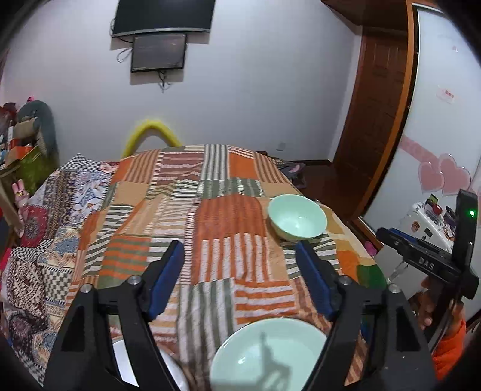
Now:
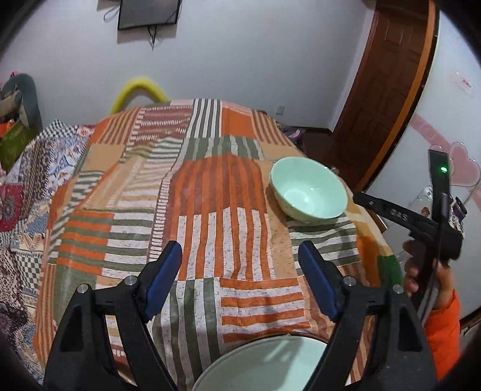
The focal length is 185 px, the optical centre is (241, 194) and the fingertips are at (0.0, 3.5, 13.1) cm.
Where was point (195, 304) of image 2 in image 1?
[217, 296]
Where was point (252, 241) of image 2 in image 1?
[255, 255]
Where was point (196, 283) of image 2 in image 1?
[218, 282]
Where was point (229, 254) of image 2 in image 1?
[239, 263]
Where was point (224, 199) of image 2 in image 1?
[235, 227]
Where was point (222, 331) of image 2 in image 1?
[236, 315]
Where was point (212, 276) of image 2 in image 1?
[228, 277]
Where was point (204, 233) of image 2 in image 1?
[222, 251]
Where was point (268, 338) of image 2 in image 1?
[268, 319]
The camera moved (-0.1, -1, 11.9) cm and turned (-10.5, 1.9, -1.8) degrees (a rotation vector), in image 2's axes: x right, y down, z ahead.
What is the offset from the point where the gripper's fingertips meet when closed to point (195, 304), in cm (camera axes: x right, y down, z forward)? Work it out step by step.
Match in image 1: (217, 296)
Lens distortion: large, but it has little effect on this depth
With the camera's turn undone = (217, 296) rotated by (10.5, -1.9, 1.8) degrees = (210, 255)
Disparity in y = 255 - 304 = -49 px
Pixels from centre = 255 - 194 = 61 px
Depth = (focal length · move down - pixels from centre · move ahead) / disparity = (185 · (-1) - 61 · 11.9) / (-49) = (-185 - 725.9) / (-49) = -910.9 / (-49) = 18.6 cm
Right of the camera ≈ -5.4 cm
Down from the camera ≈ 13.1 cm
From the fingertips = (right, down, depth) - fingertips = (-5.4, 13.1, 18.6) - (0.0, 3.5, 13.1) = (-5.4, 9.6, 5.5) cm
Between the fingers? no
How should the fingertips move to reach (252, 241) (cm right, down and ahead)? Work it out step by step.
Match in image 1: (255, 255)
Lens distortion: too large to triangulate
Depth ≈ 25.5 cm
Right of the camera = (x - centre x) · depth / focal length = (252 - 241) · 25.5 / 185 = 1.5 cm
Down from the camera = (y - centre y) · depth / focal length = (241 - 194) · 25.5 / 185 = 6.5 cm
From the fingertips = (right, down, depth) - fingertips = (1.5, 6.5, 25.5) - (0.0, 3.5, 13.1) = (1.5, 3.0, 12.4) cm
Between the fingers? no
